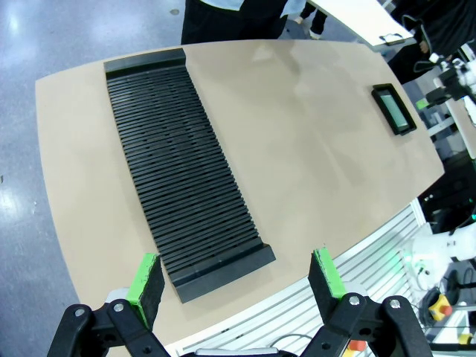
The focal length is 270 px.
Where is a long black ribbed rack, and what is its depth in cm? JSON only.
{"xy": [209, 242], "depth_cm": 45.1}
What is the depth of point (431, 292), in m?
0.796
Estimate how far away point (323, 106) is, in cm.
68.7
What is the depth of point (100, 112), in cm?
47.7
